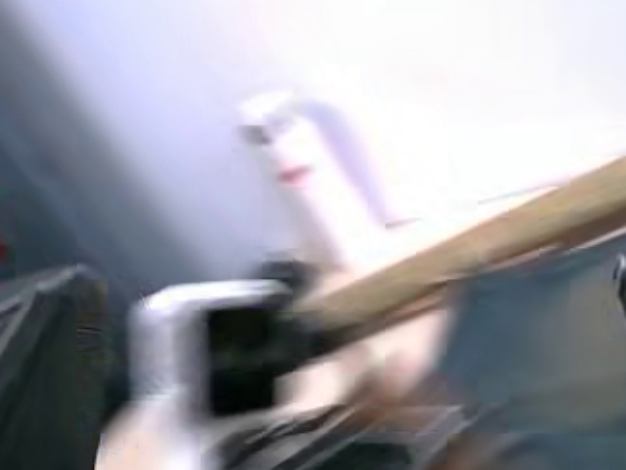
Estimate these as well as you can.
Tell me whether pixel (515,255) is closer to the camera than pixel (467,201).
yes

Tell me whether pixel (426,224) is closer to the camera than pixel (293,417).
no

What's the depth of pixel (478,182) in this frame? In centimetres, please. A rough figure will do. Leave out the unit.
82

What's the camera's distance to pixel (374,112)? In centimetres, please. A rough figure will do. Leave out the unit.
85

Pixel (374,112) from pixel (515,255), distance? In centimetres, please. A rough figure will do. Leave out the unit.
26

What's the distance from my viewpoint to pixel (307,199)? In centimetres, please. A rough figure will do. Leave out the unit.
87

